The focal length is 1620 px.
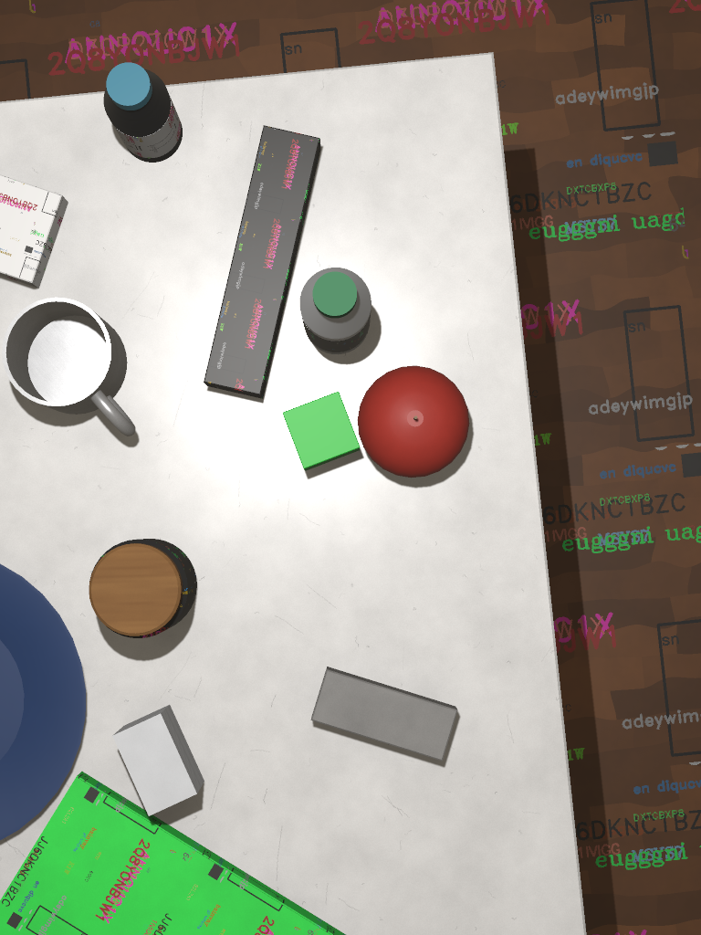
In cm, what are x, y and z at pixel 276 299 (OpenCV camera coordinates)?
(-5.5, -12.4, 120.4)

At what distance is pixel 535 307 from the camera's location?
6.310ft

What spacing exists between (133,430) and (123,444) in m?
0.05

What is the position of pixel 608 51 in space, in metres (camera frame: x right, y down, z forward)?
(0.308, -0.496, 1.934)

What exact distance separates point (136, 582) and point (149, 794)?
0.521 ft

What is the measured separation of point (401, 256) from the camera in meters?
1.24

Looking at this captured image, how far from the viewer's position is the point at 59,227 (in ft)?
4.08

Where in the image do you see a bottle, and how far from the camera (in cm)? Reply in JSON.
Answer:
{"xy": [336, 309], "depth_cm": 109.1}

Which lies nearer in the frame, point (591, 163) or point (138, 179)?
point (138, 179)

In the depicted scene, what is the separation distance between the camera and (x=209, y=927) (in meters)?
1.20

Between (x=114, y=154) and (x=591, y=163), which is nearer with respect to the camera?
(x=114, y=154)

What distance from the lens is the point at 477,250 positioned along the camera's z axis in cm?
124.2

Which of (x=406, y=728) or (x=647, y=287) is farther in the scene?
(x=647, y=287)

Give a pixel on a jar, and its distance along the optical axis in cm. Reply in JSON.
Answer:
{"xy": [142, 587], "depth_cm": 113.7}

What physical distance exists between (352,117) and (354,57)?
2.370ft

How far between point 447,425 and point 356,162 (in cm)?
22.8

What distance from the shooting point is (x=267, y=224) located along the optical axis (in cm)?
120.6

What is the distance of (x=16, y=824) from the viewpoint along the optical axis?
1210 millimetres

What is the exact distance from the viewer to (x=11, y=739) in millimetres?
1225
